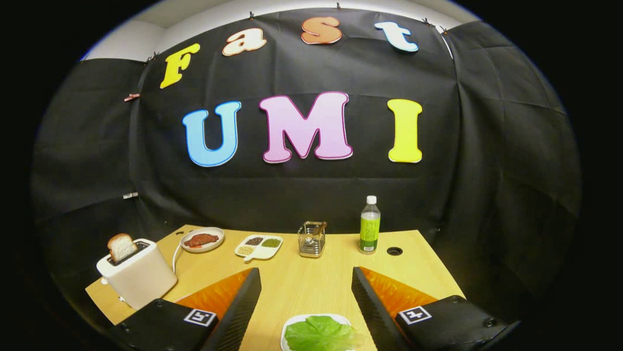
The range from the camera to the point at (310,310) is 31.4 cm.
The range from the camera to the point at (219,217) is 82.2 cm.
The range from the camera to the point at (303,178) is 75.7 cm.
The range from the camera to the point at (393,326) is 5.5 cm.
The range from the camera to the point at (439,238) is 77.7 cm.
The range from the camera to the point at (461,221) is 66.7 cm.
